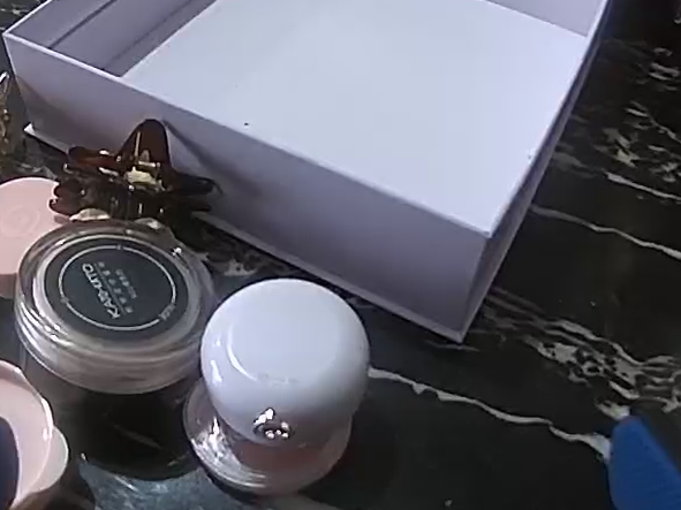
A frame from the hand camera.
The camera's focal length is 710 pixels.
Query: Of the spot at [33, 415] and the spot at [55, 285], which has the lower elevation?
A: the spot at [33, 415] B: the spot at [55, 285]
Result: A
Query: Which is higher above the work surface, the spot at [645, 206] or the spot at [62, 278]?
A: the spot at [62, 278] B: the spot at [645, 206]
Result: A
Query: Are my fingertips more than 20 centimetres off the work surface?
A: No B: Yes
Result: A
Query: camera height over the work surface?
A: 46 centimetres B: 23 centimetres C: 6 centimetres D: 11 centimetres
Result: B
